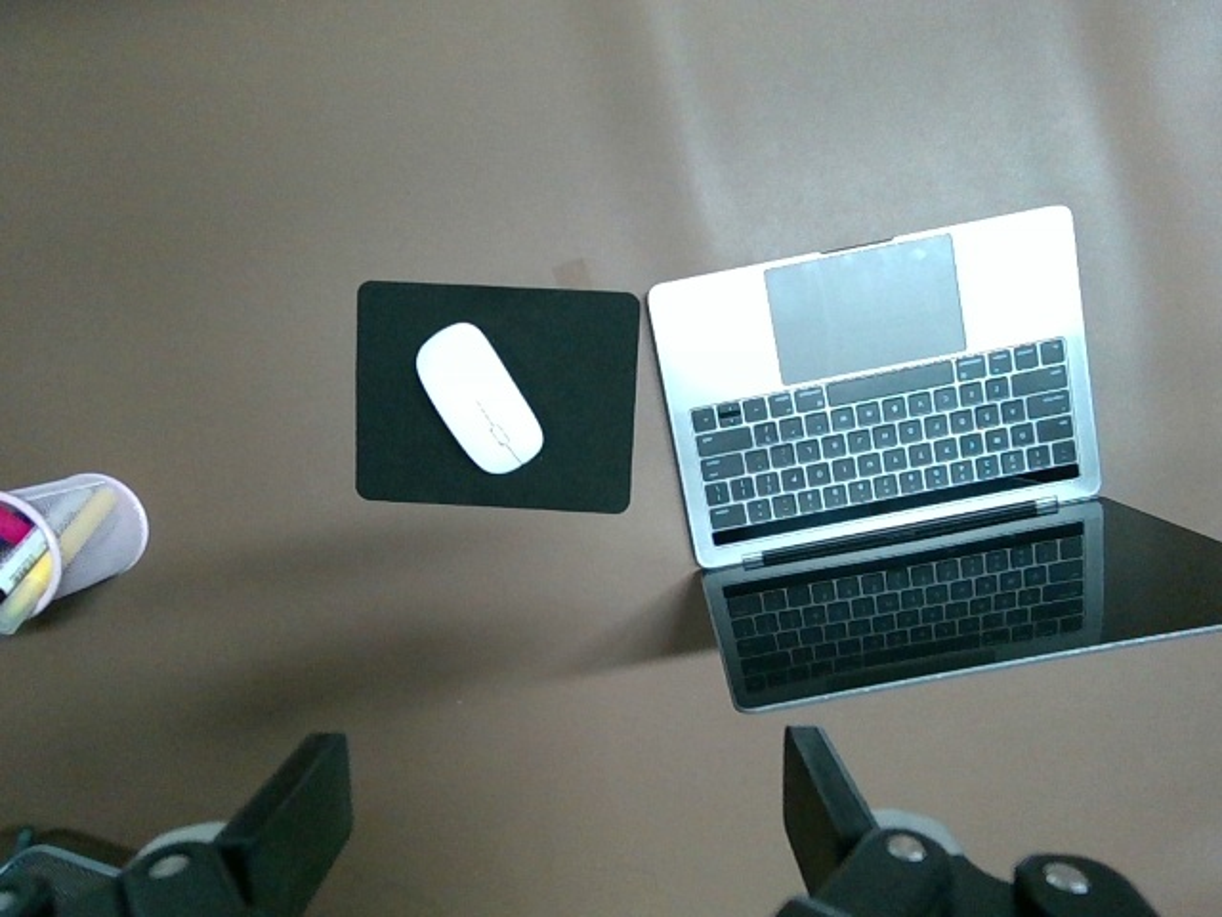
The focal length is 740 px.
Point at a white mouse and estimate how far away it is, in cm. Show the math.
Location: (478, 400)
Endpoints: (436, 332), (519, 467)
Size in the image = √((519 - 436)² + (467 - 332)²) = 158 px
Real size ≈ 11.3 cm
Distance from the camera = focal length · real size / size in the image = 740 · 11.3 / 158 = 52.9 cm
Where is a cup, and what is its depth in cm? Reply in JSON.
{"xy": [73, 530], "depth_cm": 49.4}
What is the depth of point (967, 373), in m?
0.53
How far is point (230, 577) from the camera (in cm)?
56.6
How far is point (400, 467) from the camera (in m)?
0.55
